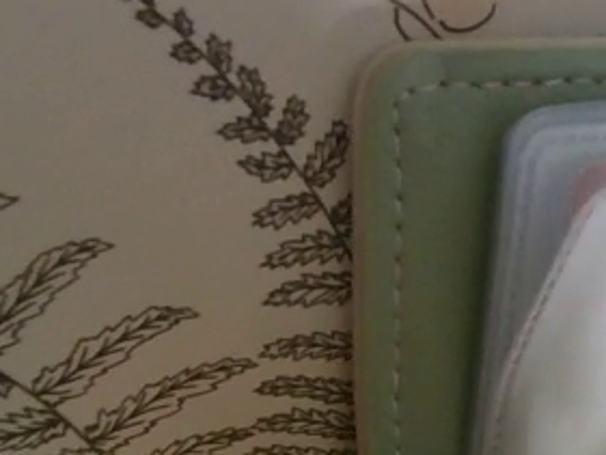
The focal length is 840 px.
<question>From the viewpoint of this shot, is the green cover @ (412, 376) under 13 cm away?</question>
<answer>Yep.</answer>
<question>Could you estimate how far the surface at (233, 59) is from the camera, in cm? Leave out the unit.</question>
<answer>6.8</answer>
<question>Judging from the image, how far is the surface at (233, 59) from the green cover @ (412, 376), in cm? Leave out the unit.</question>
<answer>3.6</answer>
